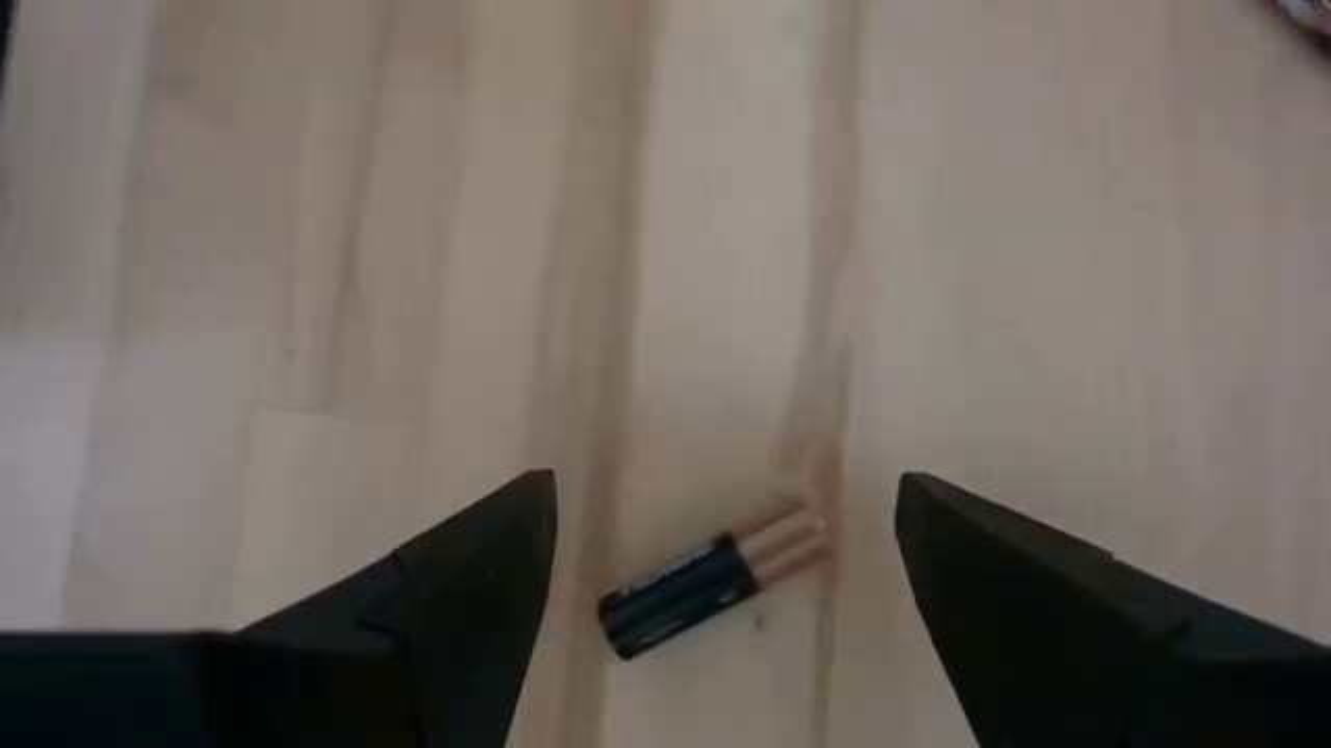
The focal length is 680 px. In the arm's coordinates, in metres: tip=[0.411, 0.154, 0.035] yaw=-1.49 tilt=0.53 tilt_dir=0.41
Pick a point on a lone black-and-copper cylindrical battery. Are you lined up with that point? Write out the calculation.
Lone black-and-copper cylindrical battery: at (714, 582)
Spot straight below the gripper: (752, 487)
Gap right in the picture ≈ -0.007 m
Gap up in the picture ≈ -0.017 m
Picture right, in the arm's axes = (cos(yaw), sin(yaw)) = (cos(-1.49), sin(-1.49)) = (0.081, -0.997)
Picture up, in the arm's axes = (-sin(yaw), cos(yaw)) = (0.997, 0.081)
Move = gap right * picture right + gap up * picture up = -0.007 * (0.081, -0.997) + (-0.017) * (0.997, 0.081) = (-0.018, 0.006) m
Goal = tip + move = (0.411, 0.154) + (-0.018, 0.006) = (0.393, 0.160) m
Length of the move = sqrt((-0.018)^2 + 0.006^2) = 0.019 m
Lined up (within 0.02 m)? 0.019 < 0.02, so yes
